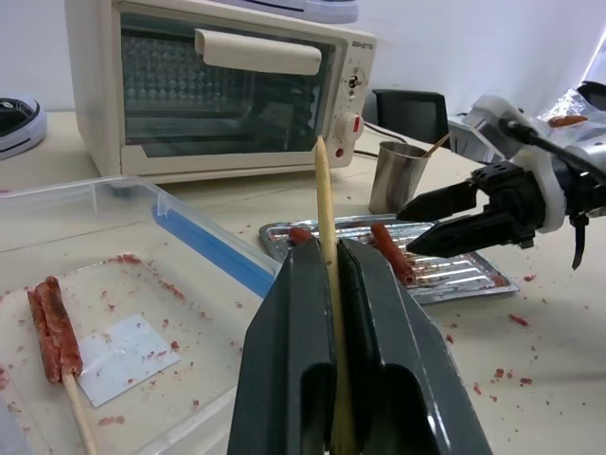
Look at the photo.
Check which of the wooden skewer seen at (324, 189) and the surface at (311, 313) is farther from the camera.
wooden skewer seen at (324, 189)
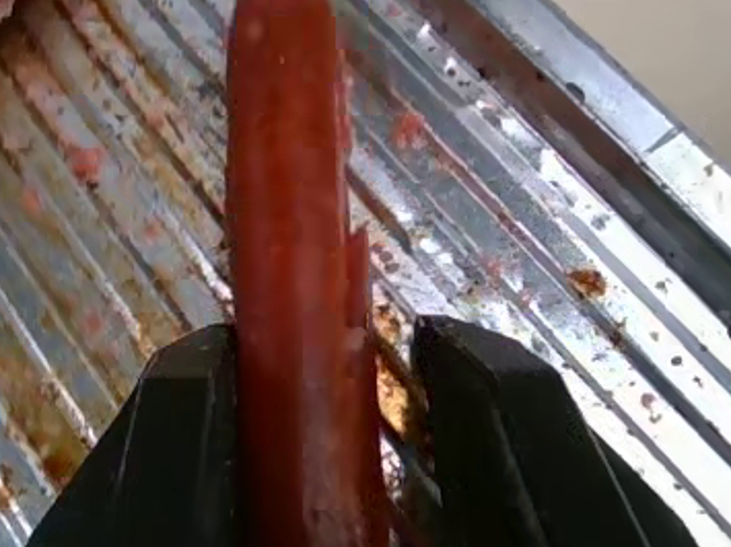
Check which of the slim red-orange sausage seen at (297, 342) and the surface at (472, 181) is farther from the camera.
surface at (472, 181)
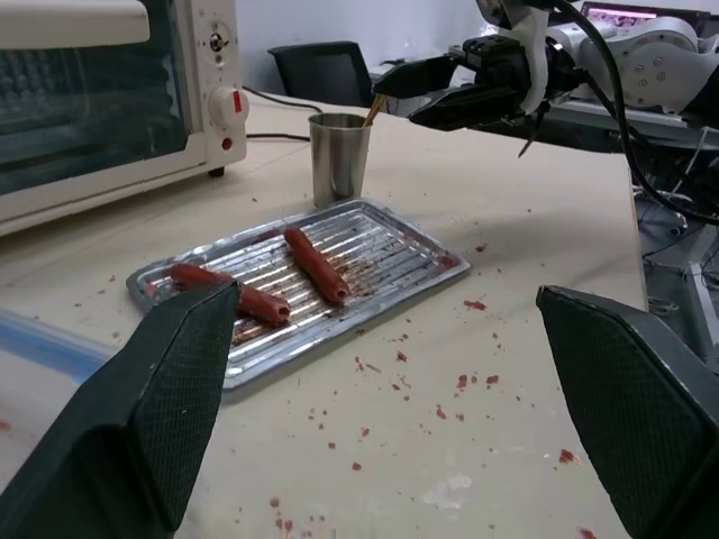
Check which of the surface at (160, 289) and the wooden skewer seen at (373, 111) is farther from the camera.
wooden skewer seen at (373, 111)
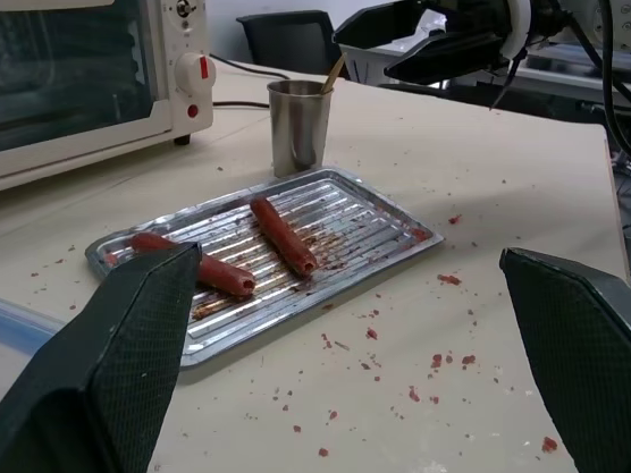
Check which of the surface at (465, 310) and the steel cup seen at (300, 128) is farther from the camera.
steel cup seen at (300, 128)
